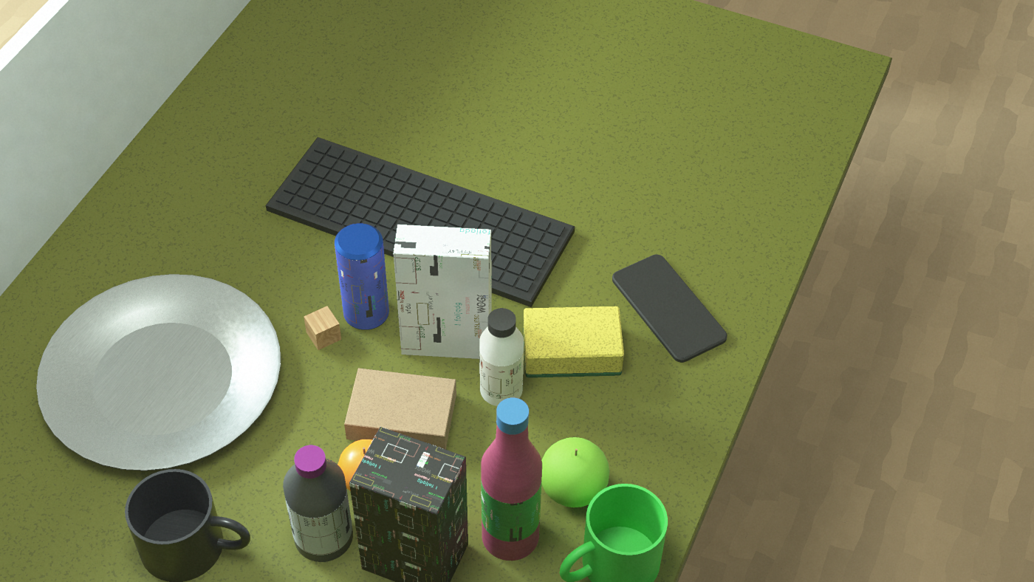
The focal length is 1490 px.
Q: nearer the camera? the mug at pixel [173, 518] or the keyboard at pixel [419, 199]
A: The mug, it seems.
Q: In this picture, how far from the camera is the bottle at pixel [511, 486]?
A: 1.43 m.
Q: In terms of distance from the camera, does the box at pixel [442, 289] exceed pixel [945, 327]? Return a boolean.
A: false
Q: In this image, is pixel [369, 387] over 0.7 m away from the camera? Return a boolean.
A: true
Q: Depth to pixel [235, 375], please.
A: It's 1.67 m away.
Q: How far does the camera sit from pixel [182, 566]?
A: It's 1.50 m away.
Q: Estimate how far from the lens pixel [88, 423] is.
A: Somewhere near 1.63 m.
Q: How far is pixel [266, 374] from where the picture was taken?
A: 1.66 m from the camera.
